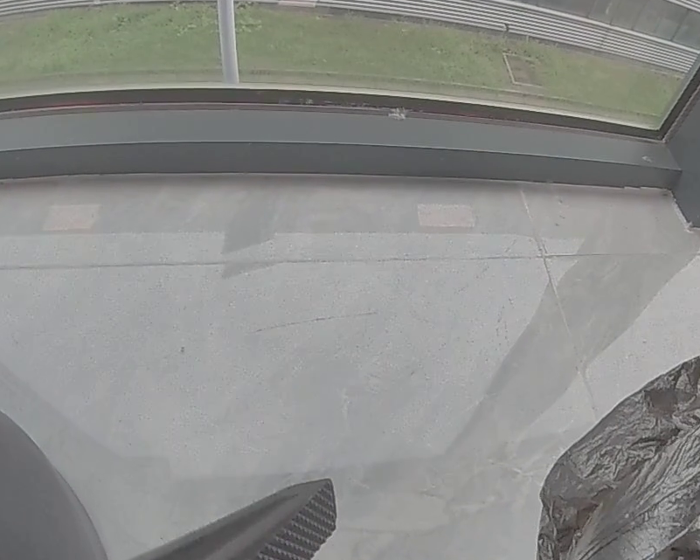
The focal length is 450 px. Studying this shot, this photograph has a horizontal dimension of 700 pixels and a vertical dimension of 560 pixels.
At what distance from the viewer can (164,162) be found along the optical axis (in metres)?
0.498

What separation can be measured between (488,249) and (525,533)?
0.276 m

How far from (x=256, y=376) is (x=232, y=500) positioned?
0.100 metres

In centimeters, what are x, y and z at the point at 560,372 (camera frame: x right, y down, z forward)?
(18.8, 8.9, 38.1)

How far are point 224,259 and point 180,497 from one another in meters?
0.214

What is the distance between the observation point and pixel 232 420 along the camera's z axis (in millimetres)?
380

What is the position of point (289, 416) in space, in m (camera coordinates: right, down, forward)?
(-0.053, 0.109, 0.380)

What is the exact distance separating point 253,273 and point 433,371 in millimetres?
193

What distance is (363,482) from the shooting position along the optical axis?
0.349m

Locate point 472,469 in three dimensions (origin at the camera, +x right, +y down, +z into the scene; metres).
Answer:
(0.090, 0.156, 0.347)

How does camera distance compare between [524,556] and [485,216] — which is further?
[485,216]

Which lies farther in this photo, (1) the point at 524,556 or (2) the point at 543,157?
(2) the point at 543,157

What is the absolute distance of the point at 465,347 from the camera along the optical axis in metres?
0.402

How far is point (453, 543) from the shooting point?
1.045ft

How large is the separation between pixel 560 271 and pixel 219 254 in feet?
1.135

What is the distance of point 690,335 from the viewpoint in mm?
396

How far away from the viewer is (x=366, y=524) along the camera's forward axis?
0.333m

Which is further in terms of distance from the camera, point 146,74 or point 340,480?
point 146,74

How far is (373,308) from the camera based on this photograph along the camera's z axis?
428 mm

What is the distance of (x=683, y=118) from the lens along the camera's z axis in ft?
1.551

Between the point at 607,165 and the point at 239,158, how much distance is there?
440 millimetres
